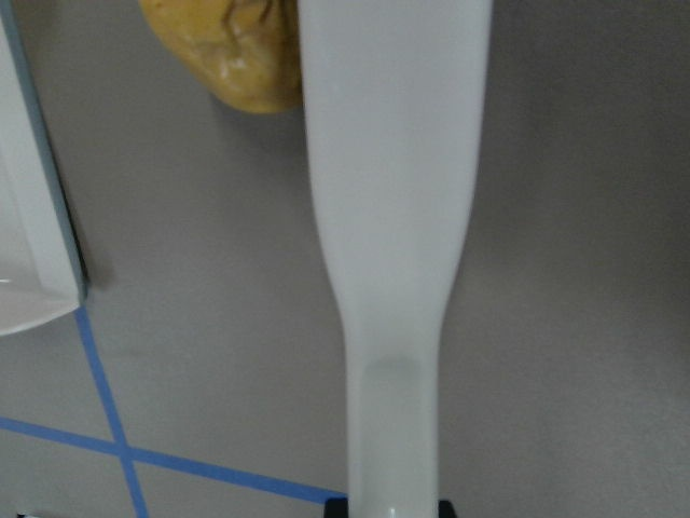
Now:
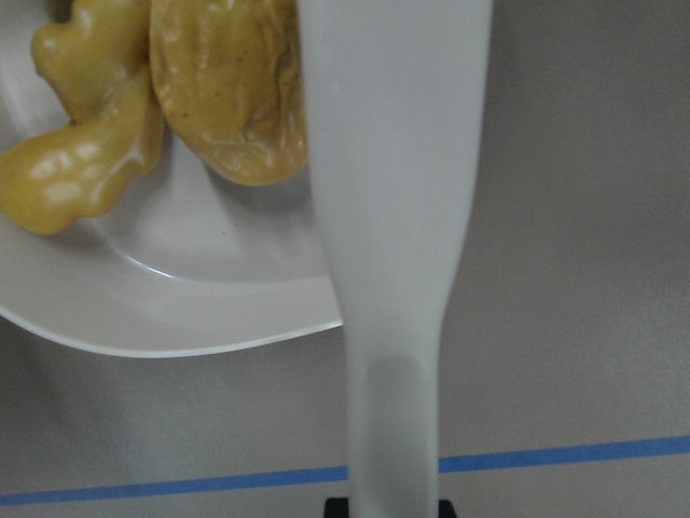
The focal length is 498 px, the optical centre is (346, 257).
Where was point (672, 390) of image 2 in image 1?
[315, 443]
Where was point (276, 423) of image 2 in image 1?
[19, 379]
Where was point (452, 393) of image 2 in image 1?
[145, 392]
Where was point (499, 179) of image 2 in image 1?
[166, 205]
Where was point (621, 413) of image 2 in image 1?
[276, 452]
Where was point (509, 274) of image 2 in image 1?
[180, 296]
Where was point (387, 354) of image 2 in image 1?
moved
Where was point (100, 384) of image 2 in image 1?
out of view
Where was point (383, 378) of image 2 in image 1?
moved
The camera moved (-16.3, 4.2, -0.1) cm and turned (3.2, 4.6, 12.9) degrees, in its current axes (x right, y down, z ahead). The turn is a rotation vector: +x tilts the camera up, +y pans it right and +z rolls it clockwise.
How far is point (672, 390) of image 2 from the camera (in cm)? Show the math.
Match in image 1: (315, 443)
Lens distortion: small
With the camera's turn undone = (315, 443) rotated by (-3.2, -4.6, -12.9) degrees = (321, 483)
Shift in x = 321 − 672 = -351 px
Pixels from centre = 321 − 346 = -25 px
Depth = (focal length × move right − pixels from centre × move ahead) ÷ shift = (498 × (-16.3) − (-25) × (-0.1)) ÷ (-351) = (-8117.4 − 2.5) ÷ (-351) = -8119.9 ÷ (-351) = 23.1 cm
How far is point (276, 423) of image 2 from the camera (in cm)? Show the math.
Match in image 1: (19, 379)
Lens distortion: small
With the camera's turn undone = (19, 379) rotated by (-3.2, -4.6, -12.9) degrees = (-6, 497)
Shift in x = -6 − 276 = -282 px
Pixels from centre = -6 − 346 = -352 px
Depth = (focal length × move right − pixels from centre × move ahead) ÷ shift = (498 × (-16.3) − (-352) × (-0.1)) ÷ (-282) = (-8117.4 − 35.2) ÷ (-282) = -8152.6 ÷ (-282) = 28.9 cm
